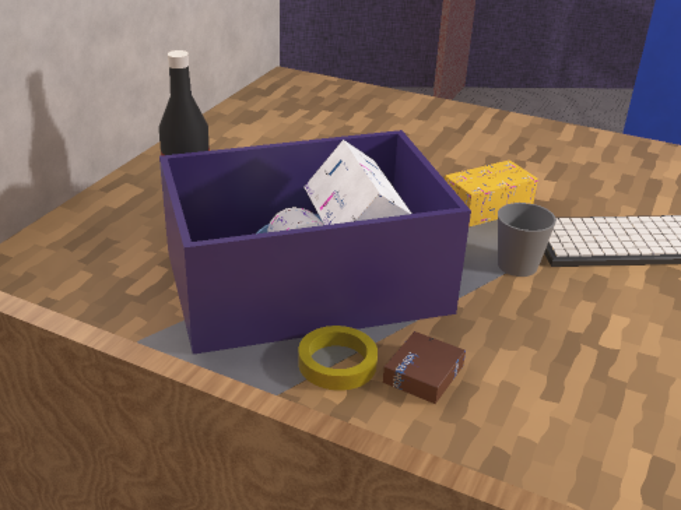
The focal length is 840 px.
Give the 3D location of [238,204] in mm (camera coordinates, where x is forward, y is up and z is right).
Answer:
(1294, 78, -159)

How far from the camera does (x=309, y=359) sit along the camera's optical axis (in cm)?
107.2

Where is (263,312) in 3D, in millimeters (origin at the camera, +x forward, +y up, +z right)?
(1105, -76, -103)

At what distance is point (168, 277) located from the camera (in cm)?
126.0

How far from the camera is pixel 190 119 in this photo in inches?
49.05

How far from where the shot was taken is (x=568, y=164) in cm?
162.5

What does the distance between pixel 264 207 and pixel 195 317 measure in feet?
0.954

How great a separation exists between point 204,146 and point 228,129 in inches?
17.66

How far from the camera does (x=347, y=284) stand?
1.121 metres

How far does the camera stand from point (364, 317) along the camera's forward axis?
1162 mm

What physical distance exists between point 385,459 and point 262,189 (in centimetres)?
83.2

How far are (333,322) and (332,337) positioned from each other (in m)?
0.029

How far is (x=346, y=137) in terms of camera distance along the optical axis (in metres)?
1.294

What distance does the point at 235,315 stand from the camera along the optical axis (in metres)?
1.094

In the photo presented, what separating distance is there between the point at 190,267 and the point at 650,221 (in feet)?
2.618

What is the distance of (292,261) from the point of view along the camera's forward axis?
1.075 meters

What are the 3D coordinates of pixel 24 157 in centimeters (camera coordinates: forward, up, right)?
(132.3, 15.9, -51.1)
